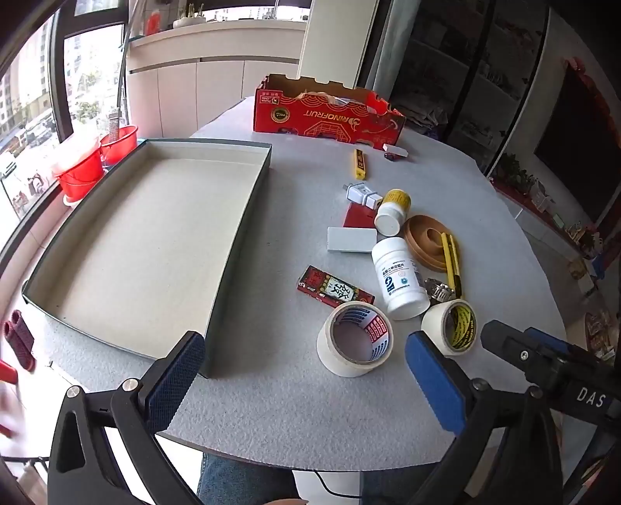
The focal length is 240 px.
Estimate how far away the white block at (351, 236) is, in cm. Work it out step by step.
True size ≈ 2.4 cm
Edge pixels: (351, 251), (352, 227)
Size in the image = √((352 - 351)² + (251 - 227)²) = 24 px
Depth = focal length × true size / size in the image = 240 × 2.4 / 24 = 24.0 cm
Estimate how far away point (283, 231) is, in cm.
24.3
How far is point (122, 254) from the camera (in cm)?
18.5
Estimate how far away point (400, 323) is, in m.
0.200
